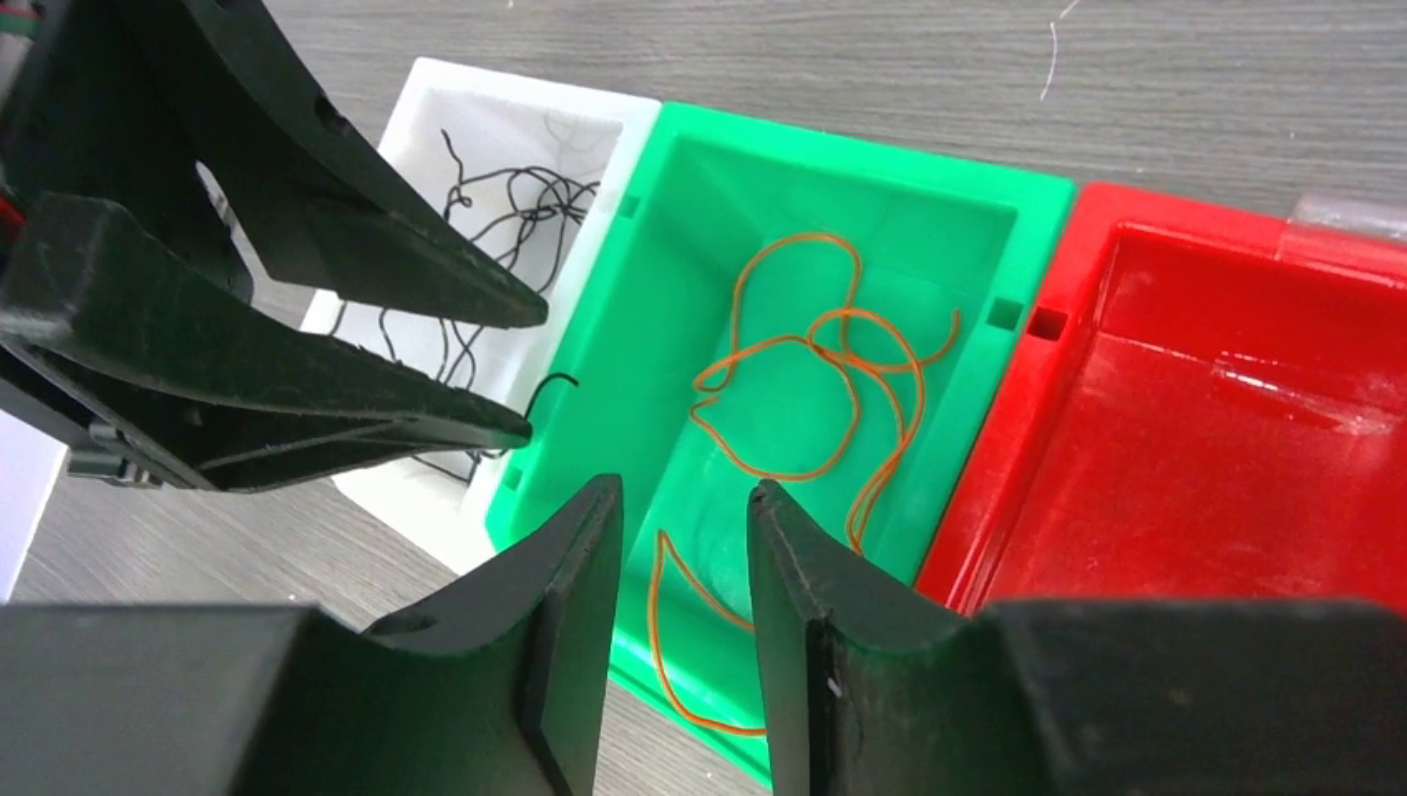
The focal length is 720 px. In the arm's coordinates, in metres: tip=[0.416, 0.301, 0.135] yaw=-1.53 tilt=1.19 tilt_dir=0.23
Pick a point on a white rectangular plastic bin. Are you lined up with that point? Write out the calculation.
White rectangular plastic bin: at (520, 123)
Spot straight below the gripper: (828, 539)
Offset right in the picture ≈ -0.086 m
Offset up in the picture ≈ 0.149 m
Picture right, in the arm's axes = (cos(yaw), sin(yaw)) = (cos(-1.53), sin(-1.53)) = (0.041, -0.999)
Picture up, in the arm's axes = (-sin(yaw), cos(yaw)) = (0.999, 0.041)
Move = offset right × picture right + offset up × picture up = -0.086 × (0.041, -0.999) + 0.149 × (0.999, 0.041) = (0.145, 0.092) m
Target = tip + move = (0.416, 0.301) + (0.145, 0.092) = (0.561, 0.393) m
Length of the move = √(0.145² + 0.092²) = 0.172 m
Lined up (within 0.02 m)? 0.172 ≥ 0.02, so no
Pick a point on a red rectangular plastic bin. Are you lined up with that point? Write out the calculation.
Red rectangular plastic bin: at (1185, 471)
Spot straight below the gripper: (828, 539)
Offset right in the picture ≈ 0.109 m
Offset up in the picture ≈ 0.015 m
Picture right, in the arm's axes = (cos(yaw), sin(yaw)) = (cos(-1.53), sin(-1.53)) = (0.041, -0.999)
Picture up, in the arm's axes = (-sin(yaw), cos(yaw)) = (0.999, 0.041)
Move = offset right × picture right + offset up × picture up = 0.109 × (0.041, -0.999) + 0.015 × (0.999, 0.041) = (0.019, -0.108) m
Target = tip + move = (0.416, 0.301) + (0.019, -0.108) = (0.435, 0.193) m
Length of the move = √(0.019² + (-0.108)²) = 0.110 m
Lined up (within 0.02 m)? 0.110 ≥ 0.02, so no
